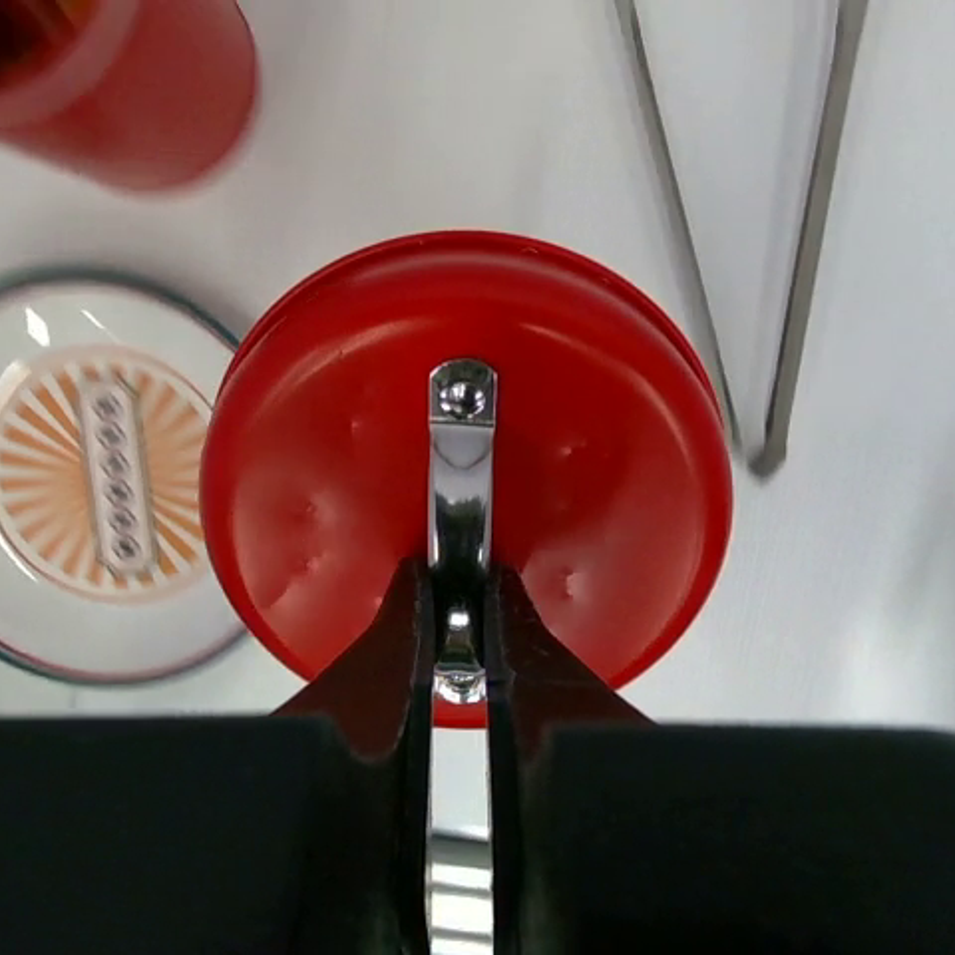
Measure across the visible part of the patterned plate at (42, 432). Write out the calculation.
Real span ~ 20.0 cm
Edges: (50, 275), (63, 679)
Span in the image = sqrt((63 - 50)**2 + (679 - 275)**2) = 404 px
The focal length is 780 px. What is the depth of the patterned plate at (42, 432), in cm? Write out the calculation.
Depth = focal length * real span / span in the image = 780 * 20.0 / 404 = 38.6 cm
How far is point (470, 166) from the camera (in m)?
0.363
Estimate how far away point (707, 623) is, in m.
0.411
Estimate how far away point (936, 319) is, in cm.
38.4
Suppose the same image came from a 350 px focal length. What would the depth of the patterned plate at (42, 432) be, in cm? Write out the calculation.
Depth = focal length * real span / span in the image = 350 * 20.0 / 404 = 17.3 cm
